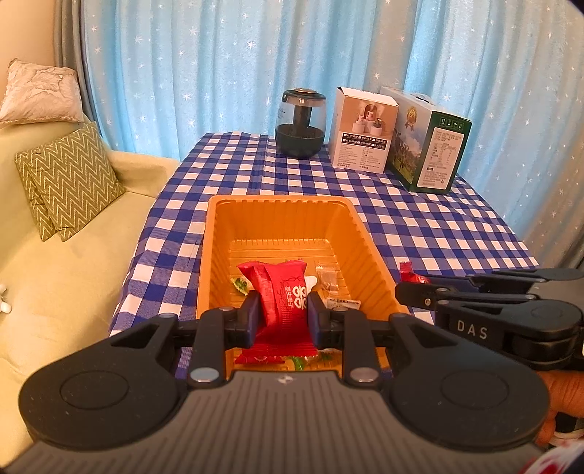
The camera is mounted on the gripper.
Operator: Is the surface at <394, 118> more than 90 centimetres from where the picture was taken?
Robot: no
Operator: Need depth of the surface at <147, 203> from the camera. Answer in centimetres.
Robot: 103.1 centimetres
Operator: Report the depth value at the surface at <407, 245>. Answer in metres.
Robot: 0.445 metres
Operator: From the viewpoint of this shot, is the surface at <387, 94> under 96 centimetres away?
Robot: yes
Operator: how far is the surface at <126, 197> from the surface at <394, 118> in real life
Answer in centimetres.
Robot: 105.7 centimetres
